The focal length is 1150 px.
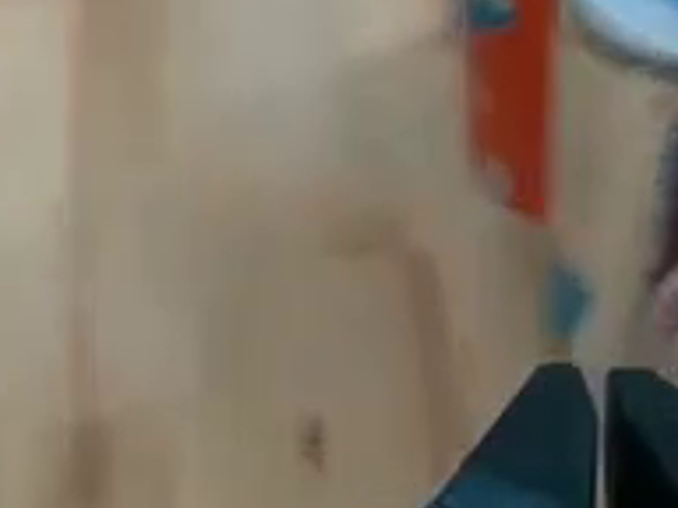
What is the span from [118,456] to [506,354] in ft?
0.405

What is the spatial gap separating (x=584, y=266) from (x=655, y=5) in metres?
0.066

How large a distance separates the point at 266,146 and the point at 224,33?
0.070 meters

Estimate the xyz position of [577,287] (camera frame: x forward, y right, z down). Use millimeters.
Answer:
(257, 55, 8)

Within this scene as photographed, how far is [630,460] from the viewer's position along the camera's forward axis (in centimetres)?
8.7

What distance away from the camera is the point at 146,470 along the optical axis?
14.07 inches

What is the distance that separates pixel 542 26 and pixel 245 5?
240 mm

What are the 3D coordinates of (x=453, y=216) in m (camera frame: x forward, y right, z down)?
(0.406, 0.042, -0.013)

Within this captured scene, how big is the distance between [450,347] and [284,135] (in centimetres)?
11.6

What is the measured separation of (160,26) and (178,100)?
47 mm

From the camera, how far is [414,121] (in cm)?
43.9

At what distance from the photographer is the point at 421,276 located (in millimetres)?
392

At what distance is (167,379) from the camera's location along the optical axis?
37.7 cm

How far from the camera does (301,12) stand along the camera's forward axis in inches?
19.11

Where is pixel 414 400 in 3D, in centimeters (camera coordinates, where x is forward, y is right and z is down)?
(36.1, 2.5, 4.6)

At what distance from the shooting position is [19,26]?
1.629ft

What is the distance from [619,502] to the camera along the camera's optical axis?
91mm

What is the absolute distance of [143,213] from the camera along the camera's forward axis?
16.66 inches
